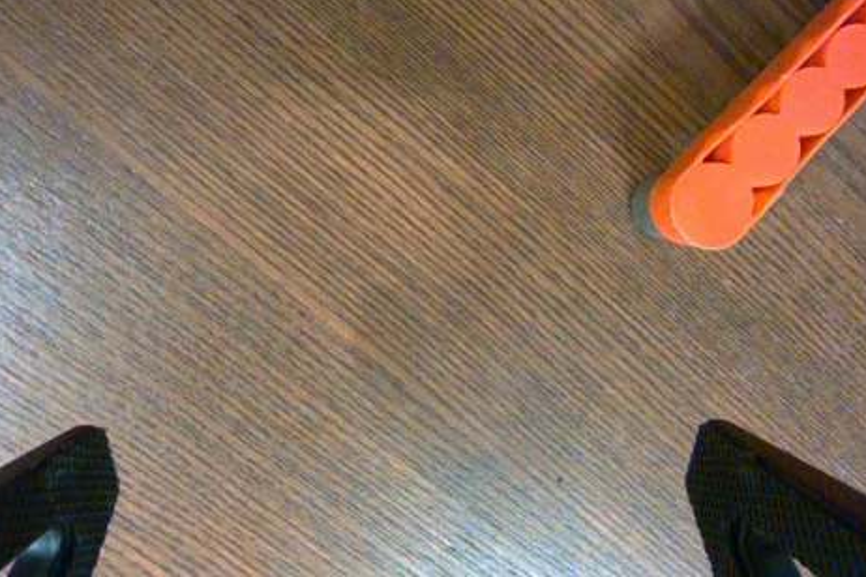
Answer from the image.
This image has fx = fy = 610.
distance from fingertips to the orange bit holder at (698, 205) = 0.080 meters
